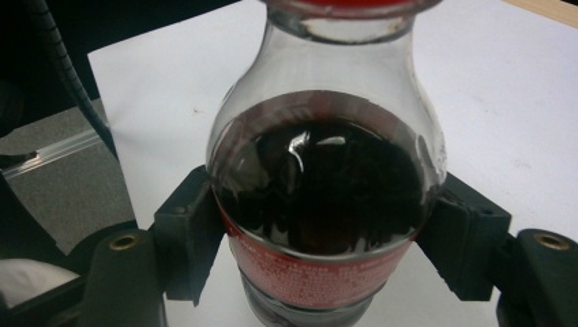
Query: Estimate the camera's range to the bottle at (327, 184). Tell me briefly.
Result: About 0.066 meters from the camera.
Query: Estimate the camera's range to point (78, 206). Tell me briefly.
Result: About 1.056 meters from the camera.
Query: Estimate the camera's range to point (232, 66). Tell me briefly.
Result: About 0.343 meters from the camera.
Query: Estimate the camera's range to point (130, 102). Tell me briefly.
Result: About 0.320 meters from the camera.
